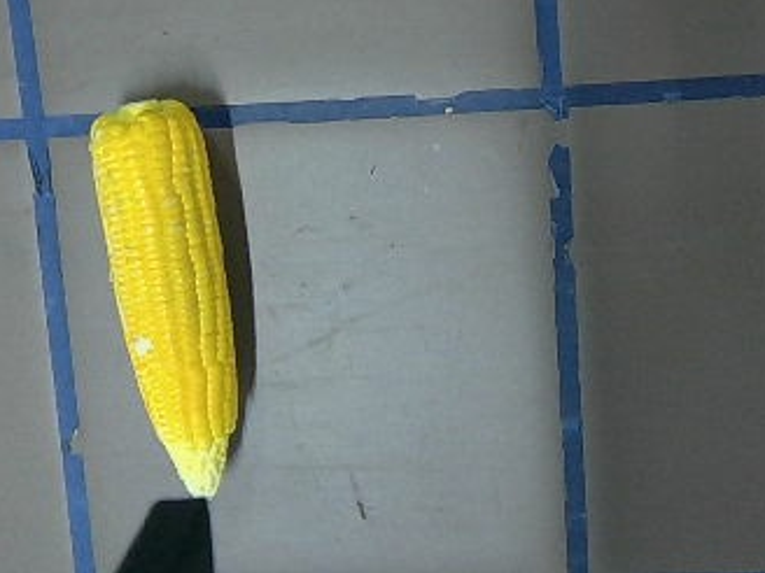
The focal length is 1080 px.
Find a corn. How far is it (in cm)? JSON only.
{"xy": [150, 161], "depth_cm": 46.6}
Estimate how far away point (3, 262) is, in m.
0.520
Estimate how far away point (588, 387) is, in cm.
51.7
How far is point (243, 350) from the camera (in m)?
0.522
